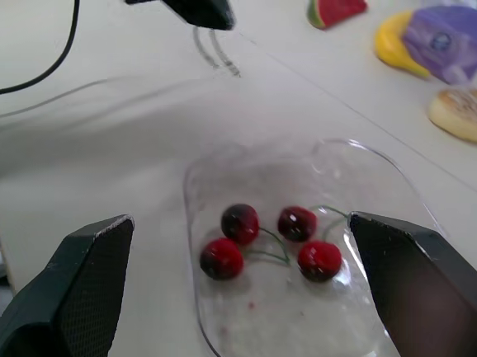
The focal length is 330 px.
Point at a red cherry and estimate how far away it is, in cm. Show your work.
Position in the image: (320, 257)
Edge pixels: (298, 261), (341, 261)
Span in the image = 341 - 298 = 43 px
True span ≈ 3.0 cm
Depth = focal length × true span / span in the image = 330 × 3.0 / 43 = 23.0 cm
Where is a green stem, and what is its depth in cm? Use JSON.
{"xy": [320, 206], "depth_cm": 28.3}
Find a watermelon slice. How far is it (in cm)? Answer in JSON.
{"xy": [323, 12], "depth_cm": 51.8}
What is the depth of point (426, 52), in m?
0.437
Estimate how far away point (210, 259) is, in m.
0.228
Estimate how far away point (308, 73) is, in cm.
43.3
